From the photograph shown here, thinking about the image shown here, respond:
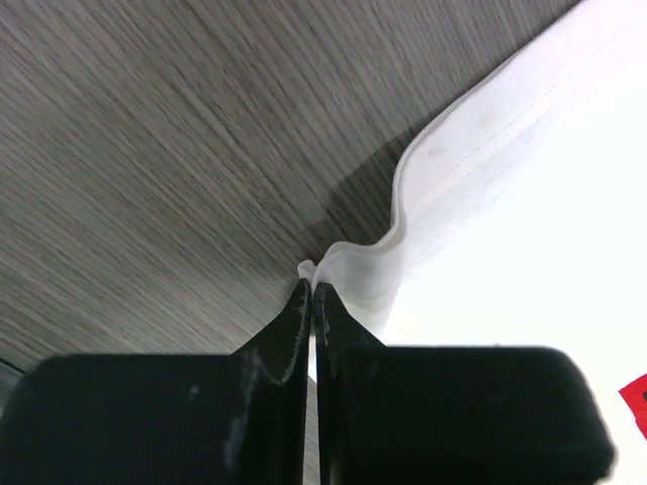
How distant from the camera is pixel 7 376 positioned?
15.0 centimetres

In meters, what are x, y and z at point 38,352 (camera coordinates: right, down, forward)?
(-0.108, 0.041, 0.148)

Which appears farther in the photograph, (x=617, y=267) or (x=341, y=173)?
(x=617, y=267)

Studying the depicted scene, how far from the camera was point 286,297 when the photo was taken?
0.526 feet

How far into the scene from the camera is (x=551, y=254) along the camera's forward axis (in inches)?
7.07

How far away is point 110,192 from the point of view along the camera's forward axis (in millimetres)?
128

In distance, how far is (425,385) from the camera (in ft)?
0.108

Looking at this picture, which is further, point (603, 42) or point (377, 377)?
point (603, 42)

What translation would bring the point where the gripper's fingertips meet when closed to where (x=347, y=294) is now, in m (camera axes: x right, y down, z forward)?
(0.013, 0.002, 0.011)

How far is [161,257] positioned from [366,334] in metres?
0.084

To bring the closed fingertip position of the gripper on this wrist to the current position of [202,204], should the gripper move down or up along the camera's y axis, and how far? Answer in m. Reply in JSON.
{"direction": "up", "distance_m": 0.032}

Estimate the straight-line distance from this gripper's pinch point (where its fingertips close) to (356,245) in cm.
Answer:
2.5

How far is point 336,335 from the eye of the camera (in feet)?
0.310

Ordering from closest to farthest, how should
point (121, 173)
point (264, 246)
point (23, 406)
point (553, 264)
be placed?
point (23, 406), point (121, 173), point (264, 246), point (553, 264)

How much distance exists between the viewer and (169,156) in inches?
4.98

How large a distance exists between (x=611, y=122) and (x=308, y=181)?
12.3 cm

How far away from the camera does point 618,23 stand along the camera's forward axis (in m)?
0.138

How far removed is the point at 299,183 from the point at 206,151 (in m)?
0.033

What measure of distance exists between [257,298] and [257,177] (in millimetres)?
49

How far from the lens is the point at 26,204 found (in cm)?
12.4

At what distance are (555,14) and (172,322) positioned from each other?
0.578 ft

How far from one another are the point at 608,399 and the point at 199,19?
29.6cm

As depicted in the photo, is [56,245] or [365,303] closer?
[56,245]

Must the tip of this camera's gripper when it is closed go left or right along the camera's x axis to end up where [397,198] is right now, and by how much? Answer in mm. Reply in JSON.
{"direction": "right", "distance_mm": 31}

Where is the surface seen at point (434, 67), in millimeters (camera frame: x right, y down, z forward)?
(37, -59, 132)

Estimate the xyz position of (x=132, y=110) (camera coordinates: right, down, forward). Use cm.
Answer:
(-5.8, -4.0, 11.9)

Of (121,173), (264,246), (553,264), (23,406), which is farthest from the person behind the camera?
(553,264)
